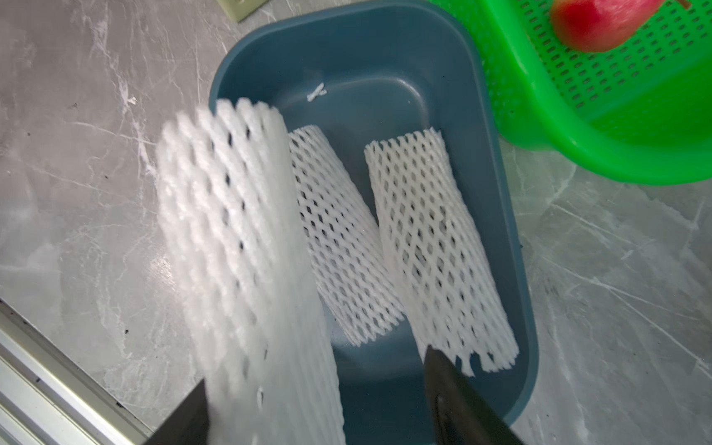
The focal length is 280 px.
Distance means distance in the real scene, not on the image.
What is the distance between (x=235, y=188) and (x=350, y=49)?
16.4 cm

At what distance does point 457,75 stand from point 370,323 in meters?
0.161

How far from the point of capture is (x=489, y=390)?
0.182 metres

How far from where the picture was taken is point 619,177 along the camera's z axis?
140 mm

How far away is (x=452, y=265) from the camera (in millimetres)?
180

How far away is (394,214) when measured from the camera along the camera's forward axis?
0.195 m

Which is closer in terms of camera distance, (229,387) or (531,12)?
(229,387)

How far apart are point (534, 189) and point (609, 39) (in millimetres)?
100

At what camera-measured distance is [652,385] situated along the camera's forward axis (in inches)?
9.35

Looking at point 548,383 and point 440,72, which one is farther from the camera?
point 548,383

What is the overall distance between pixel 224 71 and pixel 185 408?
163mm

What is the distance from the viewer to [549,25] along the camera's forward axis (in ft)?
0.748

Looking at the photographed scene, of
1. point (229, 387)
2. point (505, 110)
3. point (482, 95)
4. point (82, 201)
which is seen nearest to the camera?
point (229, 387)

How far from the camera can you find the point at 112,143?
0.225 meters

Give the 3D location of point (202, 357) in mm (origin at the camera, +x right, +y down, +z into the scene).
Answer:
(-40, 32, 71)

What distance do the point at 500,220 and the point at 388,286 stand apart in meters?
0.077

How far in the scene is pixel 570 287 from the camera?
23.5 cm

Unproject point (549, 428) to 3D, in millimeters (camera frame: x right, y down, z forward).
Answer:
(147, 146, 236)

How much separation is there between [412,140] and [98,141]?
267mm

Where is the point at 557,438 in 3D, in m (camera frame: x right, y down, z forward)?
(0.152, 0.153, 0.236)

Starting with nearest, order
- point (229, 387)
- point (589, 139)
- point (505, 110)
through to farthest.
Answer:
1. point (229, 387)
2. point (589, 139)
3. point (505, 110)

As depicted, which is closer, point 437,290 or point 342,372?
point 437,290

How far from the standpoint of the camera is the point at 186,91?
0.226 metres
